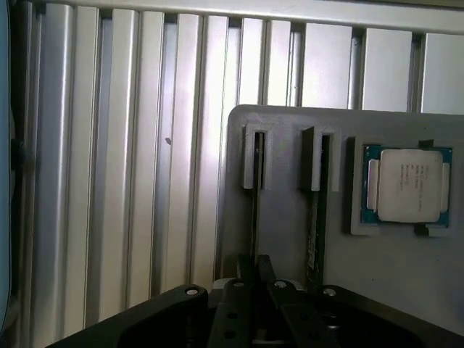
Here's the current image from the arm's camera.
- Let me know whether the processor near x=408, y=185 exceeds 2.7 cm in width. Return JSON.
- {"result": true}
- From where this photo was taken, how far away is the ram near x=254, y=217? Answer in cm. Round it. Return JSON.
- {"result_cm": 17}
